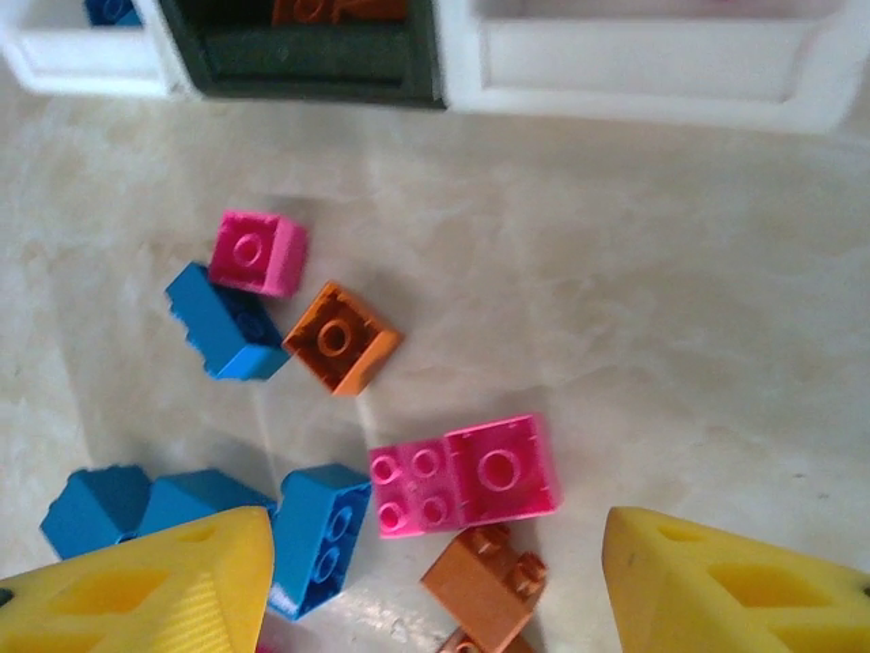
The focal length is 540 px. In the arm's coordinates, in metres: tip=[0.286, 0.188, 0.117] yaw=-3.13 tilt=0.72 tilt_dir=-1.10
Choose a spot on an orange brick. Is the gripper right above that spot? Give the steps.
Orange brick: pixel (483, 582)
Spot straight below the gripper: (531, 487)
Error right in the picture ≈ -0.014 m
Error up in the picture ≈ -0.028 m
Picture right, in the arm's axes = (cos(yaw), sin(yaw)) = (cos(-3.13), sin(-3.13)) = (-1.000, -0.012)
Picture up, in the arm's axes = (-sin(yaw), cos(yaw)) = (0.012, -1.000)
Move = error right × picture right + error up × picture up = -0.014 × (-1.000, -0.012) + (-0.028) × (0.012, -1.000) = (0.014, 0.028) m
Target = tip + move = (0.286, 0.188) + (0.014, 0.028) = (0.300, 0.216) m
Length of the move = √(0.014² + 0.028²) = 0.031 m
Lined up (within 0.02 m)? 0.031 ≥ 0.02, so no
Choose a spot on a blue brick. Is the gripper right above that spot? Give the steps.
Blue brick: pixel (320, 538)
Spot straight below the gripper: (531, 487)
Error right in the picture ≈ -0.072 m
Error up in the picture ≈ -0.018 m
Picture right, in the arm's axes = (cos(yaw), sin(yaw)) = (cos(-3.13), sin(-3.13)) = (-1.000, -0.012)
Picture up, in the arm's axes = (-sin(yaw), cos(yaw)) = (0.012, -1.000)
Move = error right × picture right + error up × picture up = -0.072 × (-1.000, -0.012) + (-0.018) × (0.012, -1.000) = (0.072, 0.019) m
Target = tip + move = (0.286, 0.188) + (0.072, 0.019) = (0.358, 0.207) m
Length of the move = √(0.072² + 0.019²) = 0.074 m
Lined up (within 0.02 m)? 0.074 ≥ 0.02, so no
